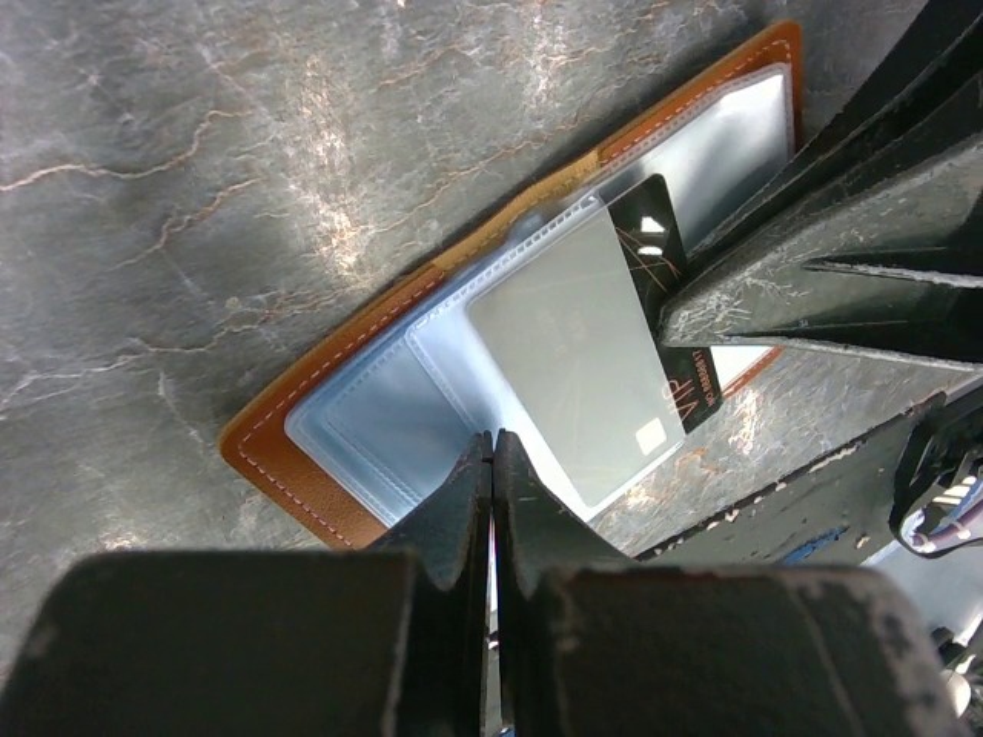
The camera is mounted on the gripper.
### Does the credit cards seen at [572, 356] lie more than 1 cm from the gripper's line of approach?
Yep

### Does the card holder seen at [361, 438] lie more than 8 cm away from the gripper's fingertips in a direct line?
Nope

